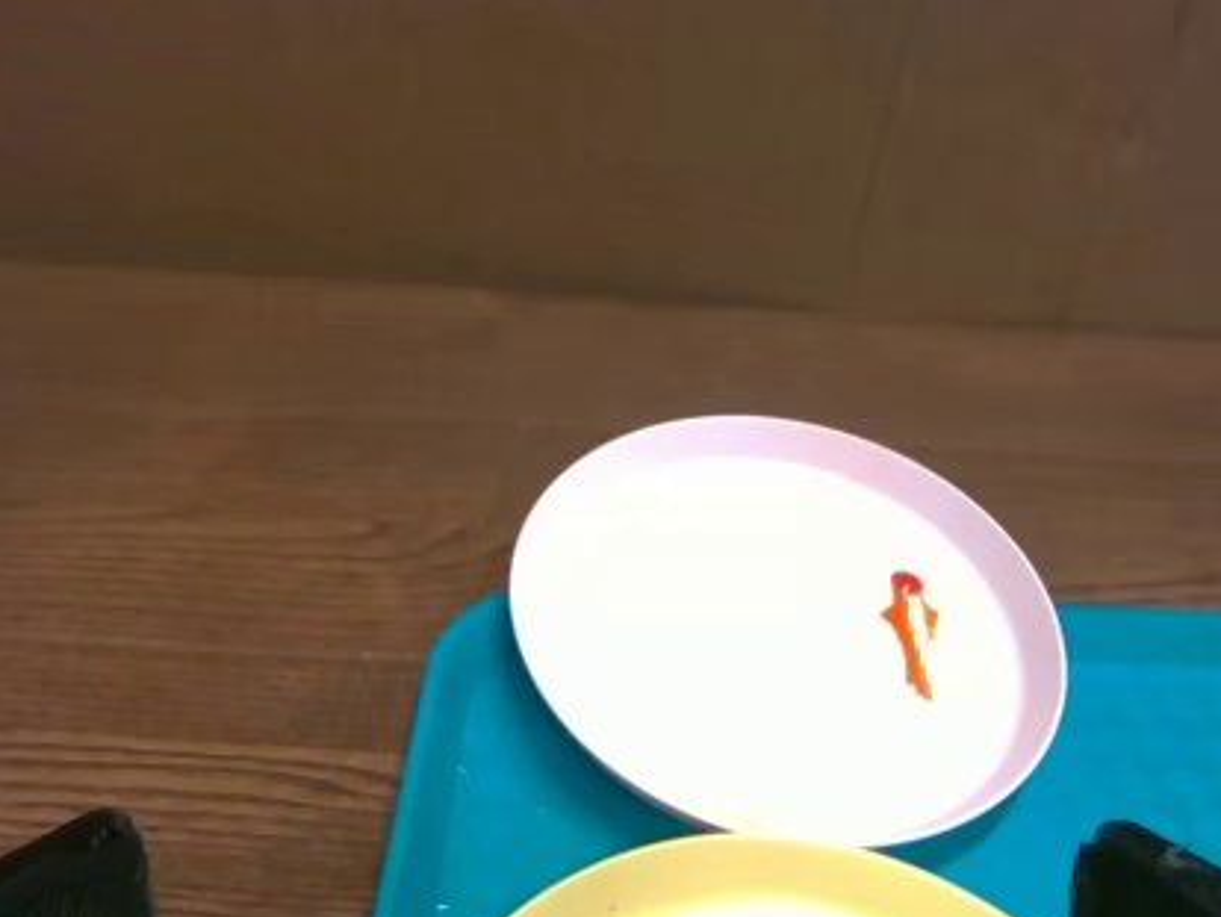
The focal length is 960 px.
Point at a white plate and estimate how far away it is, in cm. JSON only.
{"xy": [721, 535], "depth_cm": 36.4}
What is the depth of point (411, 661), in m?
0.334
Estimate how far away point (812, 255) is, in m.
0.591
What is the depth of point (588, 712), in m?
0.298
